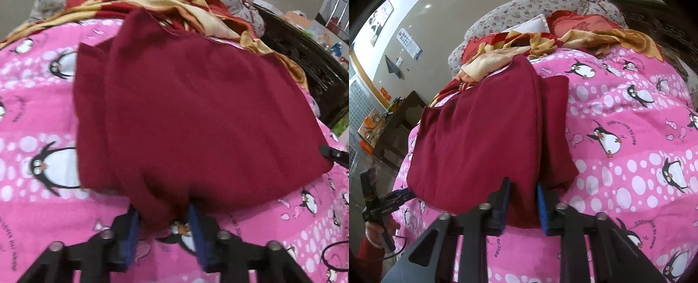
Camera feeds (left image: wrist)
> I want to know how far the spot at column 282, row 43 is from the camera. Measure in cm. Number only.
93.2
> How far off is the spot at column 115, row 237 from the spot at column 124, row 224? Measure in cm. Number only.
1.3
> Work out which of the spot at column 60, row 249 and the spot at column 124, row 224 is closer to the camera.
spot at column 60, row 249
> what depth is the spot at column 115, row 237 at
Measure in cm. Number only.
7.2
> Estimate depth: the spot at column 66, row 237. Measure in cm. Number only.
9.2
